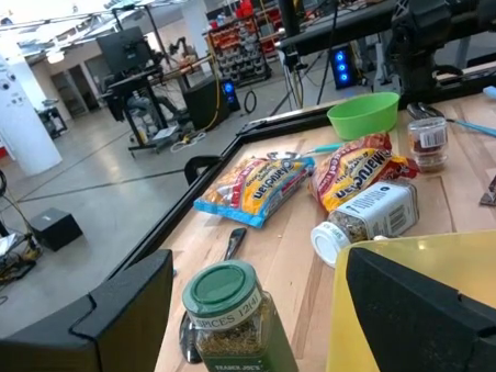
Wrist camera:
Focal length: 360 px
With +z pointing forward from the camera, does the green-lidded jar at (243, 346) have the greater z coordinate compared with the spice jar at (380, 213)?
=> no
Would the spice jar at (380, 213) need a longer hook than the green-lidded jar at (243, 346) to pull it in to the camera?
=> yes
To set a block down between the packet at (245, 195) and the spice jar at (380, 213) in the image, which side of the spice jar at (380, 213) should it go on, left or right?
=> left
When handing tools across in bottom-to-top image order, which of the packet at (245, 195) or the green-lidded jar at (243, 346) passes over last?
=> the packet
If this photo were rotated 180 degrees, would the spice jar at (380, 213) end up to the left or right of the packet at (245, 195)?
=> left
